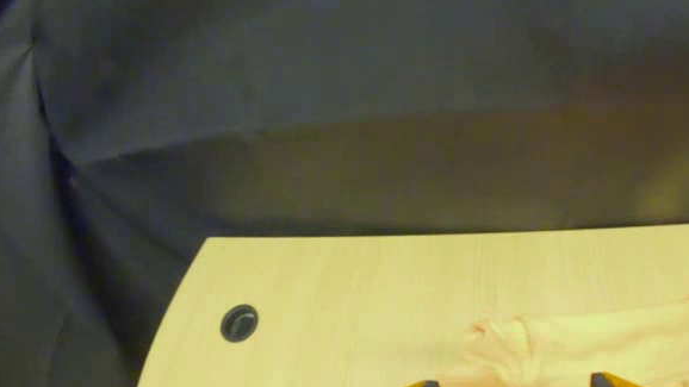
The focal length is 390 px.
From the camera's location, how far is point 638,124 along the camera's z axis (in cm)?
26.4

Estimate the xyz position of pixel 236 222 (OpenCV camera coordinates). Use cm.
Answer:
(-15.5, 4.1, 52.4)

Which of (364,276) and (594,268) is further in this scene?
(364,276)

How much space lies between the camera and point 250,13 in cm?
33.9

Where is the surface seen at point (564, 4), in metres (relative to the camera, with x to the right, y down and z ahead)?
(0.156, -0.181, 0.236)

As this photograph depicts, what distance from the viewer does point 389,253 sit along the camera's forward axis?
0.46m

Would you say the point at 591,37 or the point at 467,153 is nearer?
the point at 591,37

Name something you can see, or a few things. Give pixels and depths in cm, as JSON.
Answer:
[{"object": "worktop", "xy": [321, 305], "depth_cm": 44.1}]

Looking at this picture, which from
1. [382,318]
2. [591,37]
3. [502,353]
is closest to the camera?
[591,37]

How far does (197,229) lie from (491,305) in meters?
0.45

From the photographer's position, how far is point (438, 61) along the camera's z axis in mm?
306

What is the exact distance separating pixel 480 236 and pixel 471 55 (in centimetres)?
24.2

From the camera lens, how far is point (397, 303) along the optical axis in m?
0.41

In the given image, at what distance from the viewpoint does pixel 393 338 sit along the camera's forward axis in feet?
1.23

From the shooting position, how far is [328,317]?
0.42 meters

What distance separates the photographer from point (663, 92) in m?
0.24

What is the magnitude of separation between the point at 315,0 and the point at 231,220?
34.0 centimetres

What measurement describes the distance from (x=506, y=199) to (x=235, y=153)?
0.32 m
